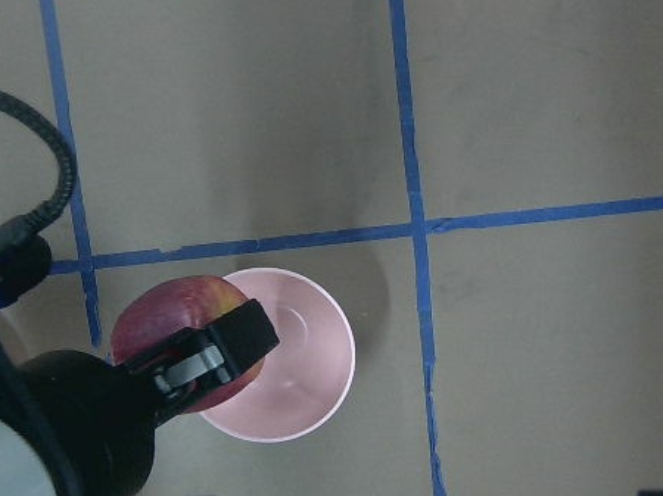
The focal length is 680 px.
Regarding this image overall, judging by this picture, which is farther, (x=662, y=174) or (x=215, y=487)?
(x=215, y=487)

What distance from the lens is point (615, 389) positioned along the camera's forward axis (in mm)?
508

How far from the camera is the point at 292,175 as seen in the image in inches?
19.57

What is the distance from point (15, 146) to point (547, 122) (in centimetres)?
37.9

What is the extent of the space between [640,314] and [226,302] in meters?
0.32

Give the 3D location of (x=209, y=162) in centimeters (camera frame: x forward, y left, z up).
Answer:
(49.7, 8.7, 6.1)

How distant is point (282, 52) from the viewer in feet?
1.60

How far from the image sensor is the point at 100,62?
0.49 meters

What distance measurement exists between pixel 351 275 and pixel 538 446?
19.6cm

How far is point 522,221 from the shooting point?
0.50 meters

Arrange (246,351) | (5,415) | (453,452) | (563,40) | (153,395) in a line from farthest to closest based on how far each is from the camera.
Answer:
(453,452), (563,40), (246,351), (153,395), (5,415)

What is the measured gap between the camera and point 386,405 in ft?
1.69

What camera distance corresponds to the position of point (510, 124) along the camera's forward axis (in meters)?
0.49

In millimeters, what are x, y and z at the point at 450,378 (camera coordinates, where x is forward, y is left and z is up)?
(512, -90, -99)

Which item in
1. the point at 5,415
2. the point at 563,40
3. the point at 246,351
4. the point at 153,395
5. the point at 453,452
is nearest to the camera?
the point at 5,415

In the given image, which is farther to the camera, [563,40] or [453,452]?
[453,452]

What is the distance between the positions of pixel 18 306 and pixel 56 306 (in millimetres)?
27

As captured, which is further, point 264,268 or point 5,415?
point 264,268

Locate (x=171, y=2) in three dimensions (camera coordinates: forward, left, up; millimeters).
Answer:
(485, 110, 170)

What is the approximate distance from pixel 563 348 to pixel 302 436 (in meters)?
0.21

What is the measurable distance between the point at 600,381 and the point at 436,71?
26.3cm

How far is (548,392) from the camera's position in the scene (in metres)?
0.51

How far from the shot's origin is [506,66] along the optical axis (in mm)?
484
